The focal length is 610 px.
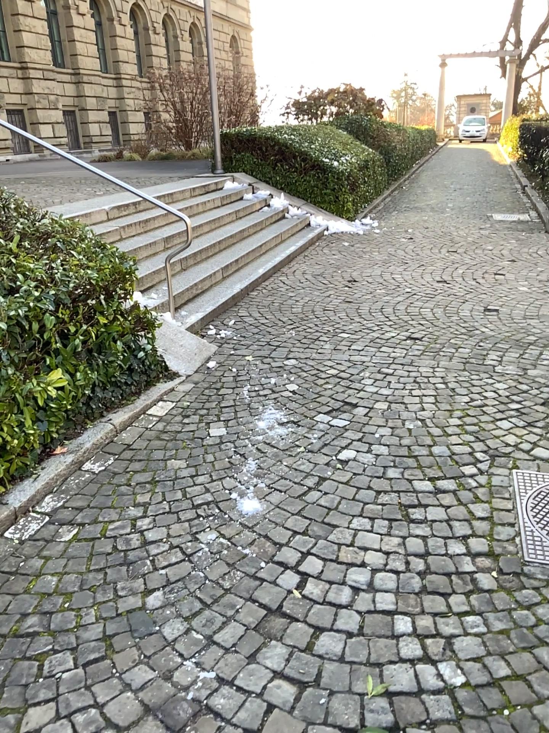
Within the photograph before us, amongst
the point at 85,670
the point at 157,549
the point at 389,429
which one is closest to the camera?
the point at 85,670

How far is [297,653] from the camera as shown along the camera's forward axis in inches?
77.9

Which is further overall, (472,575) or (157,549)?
(157,549)

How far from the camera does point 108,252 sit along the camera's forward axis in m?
4.01

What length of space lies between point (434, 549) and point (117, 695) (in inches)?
51.1

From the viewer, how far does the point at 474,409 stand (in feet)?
11.9

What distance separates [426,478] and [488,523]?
0.42m

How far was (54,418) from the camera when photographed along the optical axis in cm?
320

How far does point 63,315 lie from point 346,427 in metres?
1.73

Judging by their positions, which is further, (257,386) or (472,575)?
(257,386)

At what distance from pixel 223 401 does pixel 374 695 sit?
230 cm

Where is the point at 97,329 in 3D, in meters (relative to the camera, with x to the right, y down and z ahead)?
(-1.05, -0.17, 3.61)

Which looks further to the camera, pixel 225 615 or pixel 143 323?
pixel 143 323

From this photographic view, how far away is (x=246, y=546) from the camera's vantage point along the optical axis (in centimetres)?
250

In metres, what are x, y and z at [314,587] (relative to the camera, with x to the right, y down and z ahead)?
(0.15, 0.85, 2.26)

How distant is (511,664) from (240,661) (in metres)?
0.86

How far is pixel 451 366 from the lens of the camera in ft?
14.0

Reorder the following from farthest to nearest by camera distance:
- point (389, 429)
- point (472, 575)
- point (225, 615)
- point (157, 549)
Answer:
point (389, 429), point (157, 549), point (472, 575), point (225, 615)

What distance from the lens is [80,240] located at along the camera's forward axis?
399 centimetres

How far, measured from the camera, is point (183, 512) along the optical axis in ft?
9.10

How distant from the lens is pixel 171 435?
349 cm

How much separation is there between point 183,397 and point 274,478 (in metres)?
1.19

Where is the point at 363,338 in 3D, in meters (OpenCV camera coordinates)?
(0.73, -0.17, 4.91)
